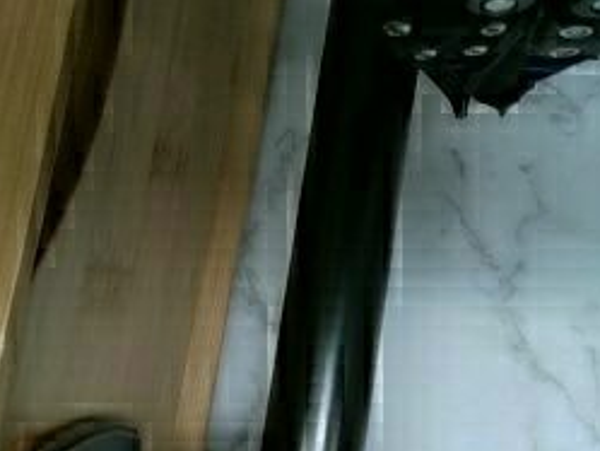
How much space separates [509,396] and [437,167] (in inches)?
2.77

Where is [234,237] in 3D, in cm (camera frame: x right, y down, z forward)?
(-2.0, 0.4, 22.6)

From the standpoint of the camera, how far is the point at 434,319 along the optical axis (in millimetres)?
217

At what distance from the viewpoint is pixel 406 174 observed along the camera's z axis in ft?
0.740

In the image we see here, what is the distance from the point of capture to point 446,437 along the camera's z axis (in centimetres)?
21.1

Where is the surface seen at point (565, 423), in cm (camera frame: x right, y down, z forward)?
(7.4, 5.5, 20.6)

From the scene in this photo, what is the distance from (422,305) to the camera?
21.8 cm

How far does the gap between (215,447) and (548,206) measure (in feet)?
0.401

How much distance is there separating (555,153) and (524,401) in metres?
0.073

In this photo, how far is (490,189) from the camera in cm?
22.0

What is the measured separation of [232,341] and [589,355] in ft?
0.343

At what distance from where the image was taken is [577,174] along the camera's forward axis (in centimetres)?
21.7

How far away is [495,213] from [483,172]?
1.3 centimetres

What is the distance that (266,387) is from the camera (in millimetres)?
224

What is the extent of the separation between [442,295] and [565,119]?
64mm

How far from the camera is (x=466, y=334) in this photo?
0.215m

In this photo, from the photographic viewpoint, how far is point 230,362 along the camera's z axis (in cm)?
22.7

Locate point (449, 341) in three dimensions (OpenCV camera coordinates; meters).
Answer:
(0.044, 0.034, 0.215)
